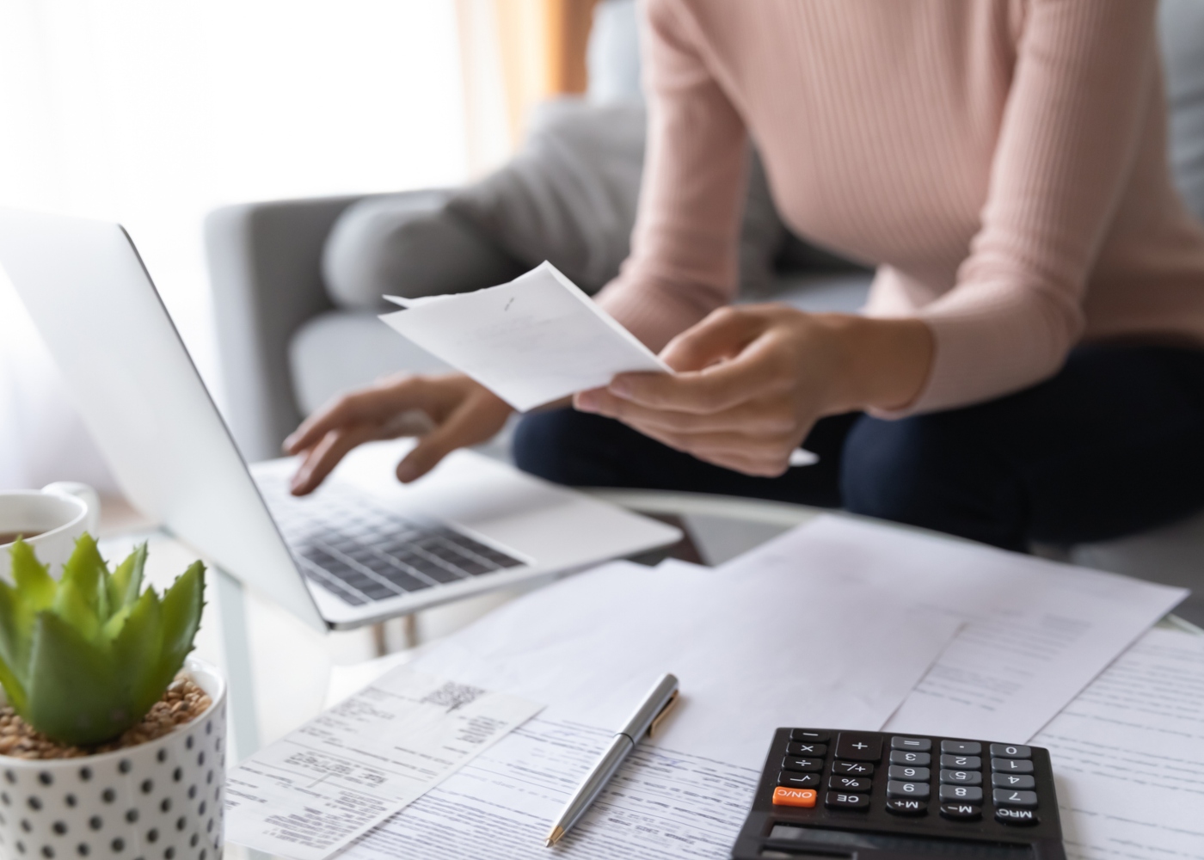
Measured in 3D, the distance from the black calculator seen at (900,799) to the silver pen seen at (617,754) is 128 millimeters.
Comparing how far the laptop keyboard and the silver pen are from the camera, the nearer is the silver pen.
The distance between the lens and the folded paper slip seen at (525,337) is 809 millimeters.
